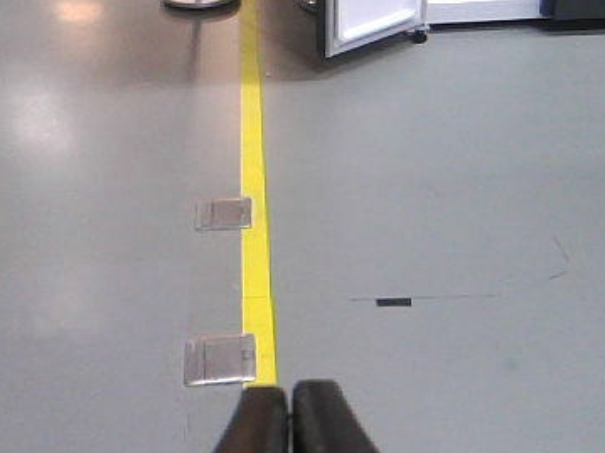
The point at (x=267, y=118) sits 211.9 cm from the camera.
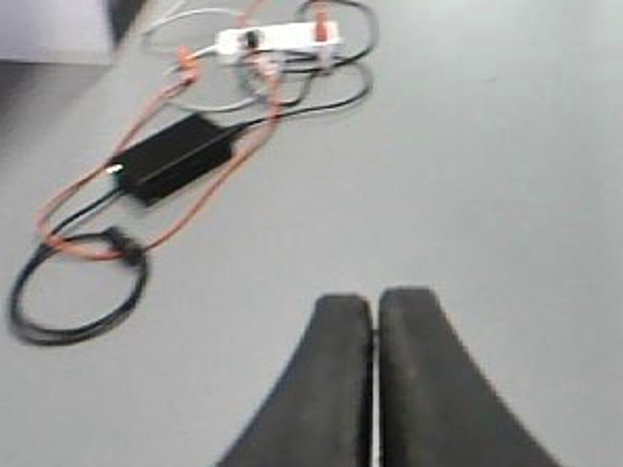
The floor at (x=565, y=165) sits 156.8 cm from the camera.
